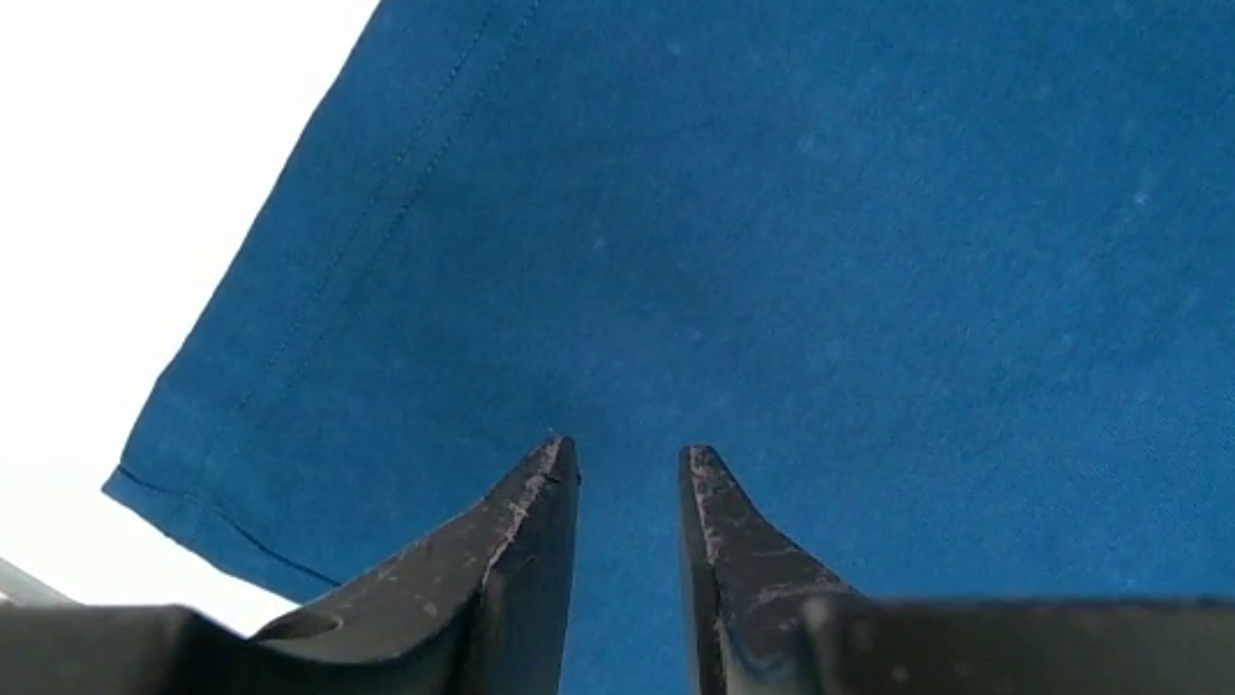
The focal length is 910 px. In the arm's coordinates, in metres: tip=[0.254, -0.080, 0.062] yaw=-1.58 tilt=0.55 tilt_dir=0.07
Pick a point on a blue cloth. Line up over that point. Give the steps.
Blue cloth: at (938, 158)
Spot straight below the gripper: (645, 366)
Gap right in the image ≈ 0.058 m
Gap up in the image ≈ 0.045 m
Image right, in the arm's axes = (cos(yaw), sin(yaw)) = (cos(-1.58), sin(-1.58)) = (-0.009, -1.000)
Image up, in the arm's axes = (-sin(yaw), cos(yaw)) = (1.000, -0.009)
Move = gap right × image right + gap up × image up = 0.058 × (-0.009, -1.000) + 0.045 × (1.000, -0.009) = (0.044, -0.058) m
Target = tip + move = (0.254, -0.080) + (0.044, -0.058) = (0.298, -0.138) m
Length of the move = √(0.044² + (-0.058)²) = 0.073 m
Lined up before moving (within 0.02 m)? 0.073 ≥ 0.02, so no
